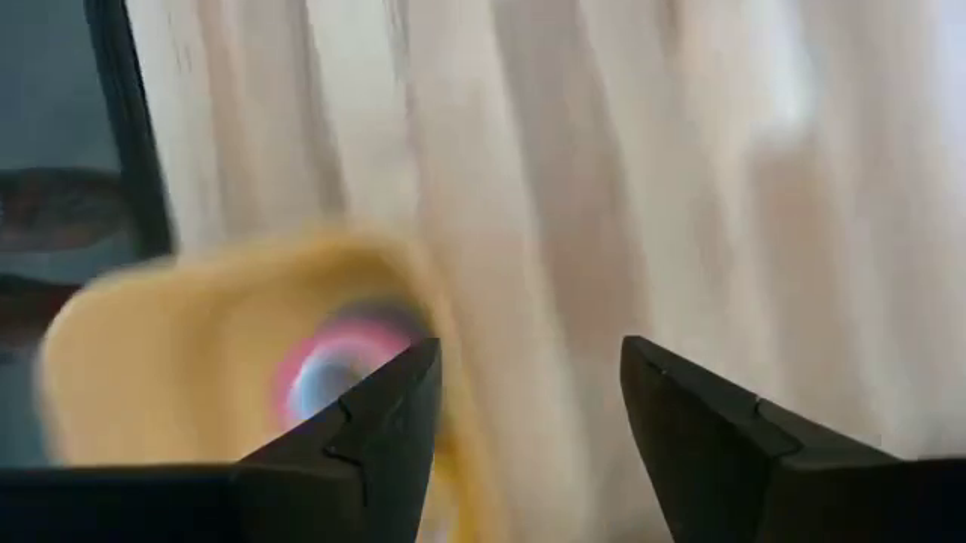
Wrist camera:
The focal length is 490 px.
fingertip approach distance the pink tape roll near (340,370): 6.9 cm.
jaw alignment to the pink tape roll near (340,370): Left 7.0 cm, down 4.8 cm.
